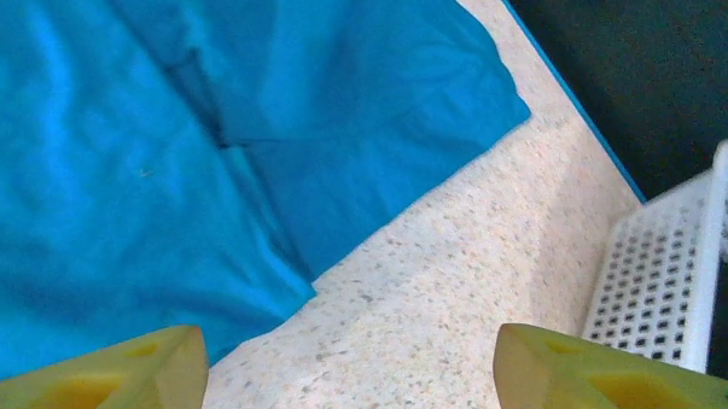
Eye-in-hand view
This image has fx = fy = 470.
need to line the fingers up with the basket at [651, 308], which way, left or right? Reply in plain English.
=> The basket at [651, 308]? right.
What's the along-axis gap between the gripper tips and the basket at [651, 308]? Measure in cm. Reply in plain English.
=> About 16.2 cm.
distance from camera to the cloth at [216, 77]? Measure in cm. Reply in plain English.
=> 26.1 cm or so.
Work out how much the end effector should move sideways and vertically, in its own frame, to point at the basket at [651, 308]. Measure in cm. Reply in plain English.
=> It's 19.4 cm to the right and 13.6 cm down.
